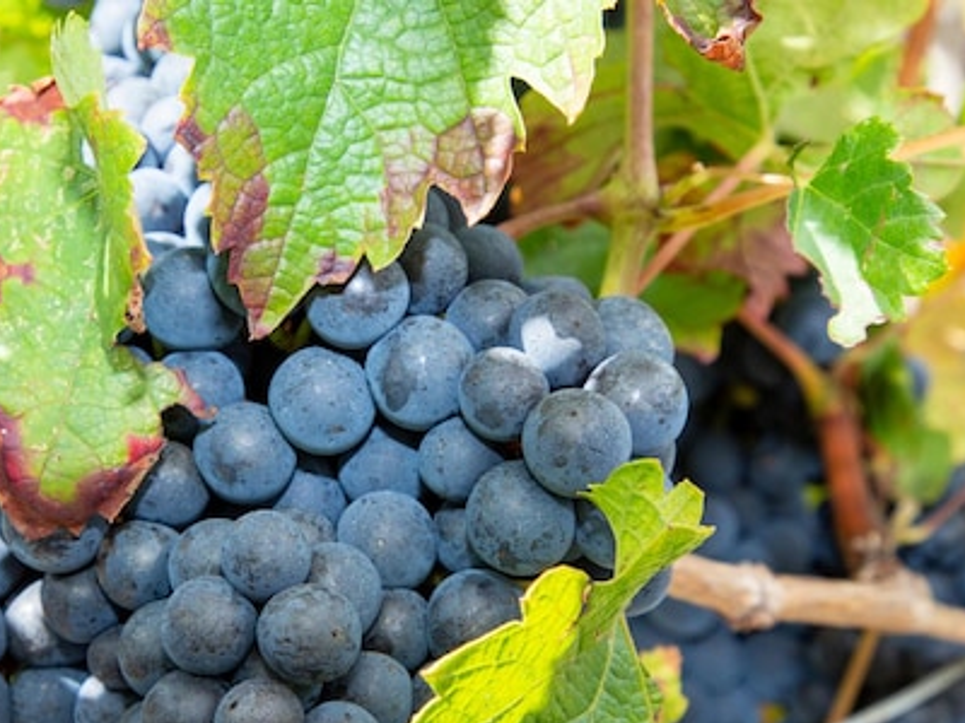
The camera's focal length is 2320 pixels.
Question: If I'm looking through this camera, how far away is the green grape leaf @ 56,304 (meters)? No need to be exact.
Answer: 0.32

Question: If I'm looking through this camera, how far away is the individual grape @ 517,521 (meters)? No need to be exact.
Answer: 0.30

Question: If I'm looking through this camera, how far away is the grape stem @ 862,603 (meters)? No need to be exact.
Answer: 0.46

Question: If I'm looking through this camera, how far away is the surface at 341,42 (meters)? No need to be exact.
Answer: 0.31

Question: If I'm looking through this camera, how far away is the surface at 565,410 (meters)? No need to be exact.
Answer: 0.30

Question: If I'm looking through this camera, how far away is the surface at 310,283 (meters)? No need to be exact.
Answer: 0.30

